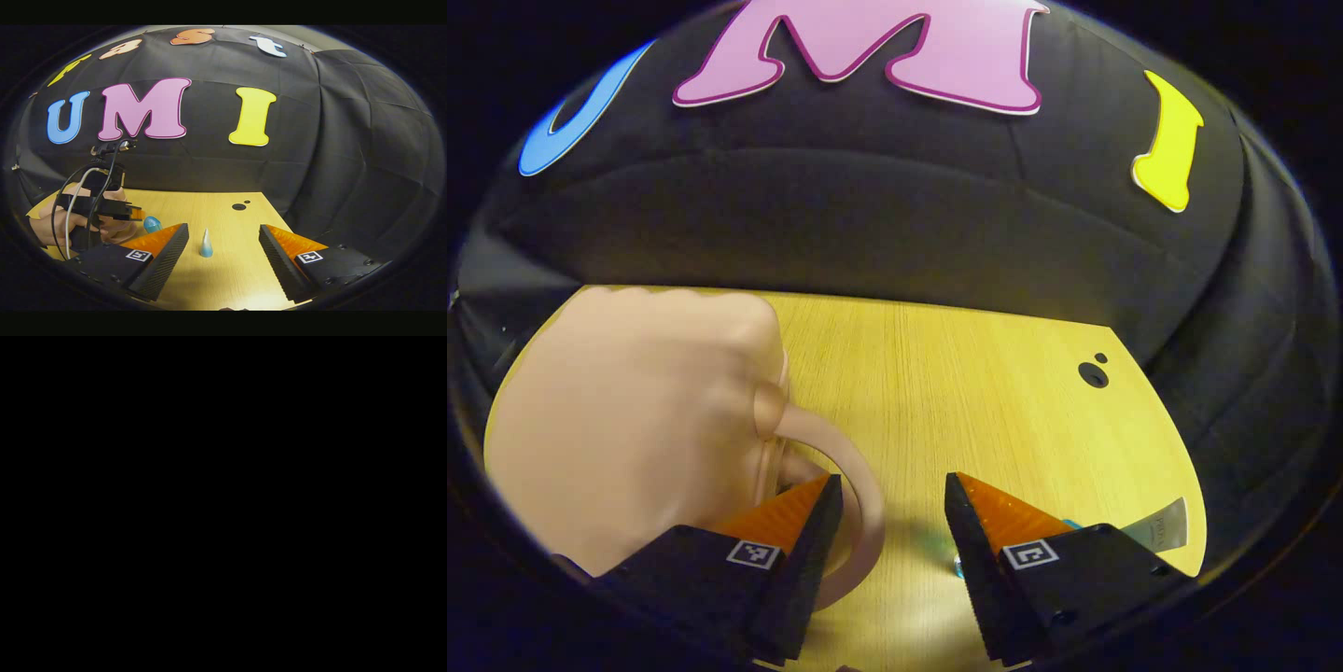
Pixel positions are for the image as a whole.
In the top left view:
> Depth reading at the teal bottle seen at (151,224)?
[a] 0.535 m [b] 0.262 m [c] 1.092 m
b
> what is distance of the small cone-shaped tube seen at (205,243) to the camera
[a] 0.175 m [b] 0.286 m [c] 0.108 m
b
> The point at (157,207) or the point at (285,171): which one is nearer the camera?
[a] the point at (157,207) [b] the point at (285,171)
a
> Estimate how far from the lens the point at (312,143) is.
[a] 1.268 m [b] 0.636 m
b
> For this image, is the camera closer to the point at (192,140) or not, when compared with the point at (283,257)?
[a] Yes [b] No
b
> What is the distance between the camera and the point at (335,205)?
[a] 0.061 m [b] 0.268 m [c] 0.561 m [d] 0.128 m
c
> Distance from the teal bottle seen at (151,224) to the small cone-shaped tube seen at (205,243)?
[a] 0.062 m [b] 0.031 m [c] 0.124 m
c
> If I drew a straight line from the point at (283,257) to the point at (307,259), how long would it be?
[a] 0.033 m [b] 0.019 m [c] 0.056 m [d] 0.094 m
b
